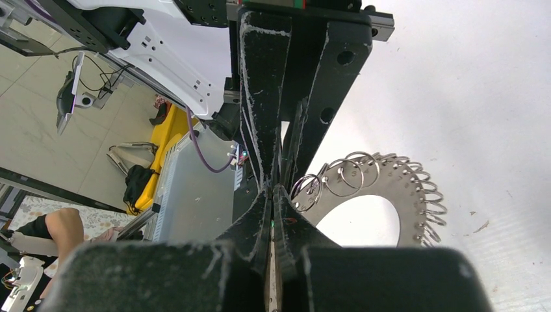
shallower of the spot at [457, 73] and the spot at [41, 95]: the spot at [457, 73]
the spot at [362, 270] to the spot at [32, 62] dist: 3.43 m
closer to viewer the spot at [12, 125] vs the spot at [362, 270]: the spot at [362, 270]
the spot at [128, 157] camera range: 2.69 m
